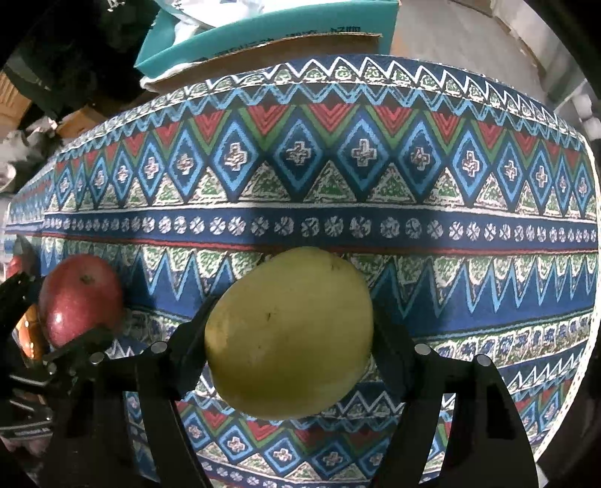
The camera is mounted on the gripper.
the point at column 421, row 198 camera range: 11.5 cm
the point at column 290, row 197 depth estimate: 12.8 cm
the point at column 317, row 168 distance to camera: 12.4 cm
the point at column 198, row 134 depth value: 12.7 cm
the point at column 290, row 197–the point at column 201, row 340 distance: 8.7 cm
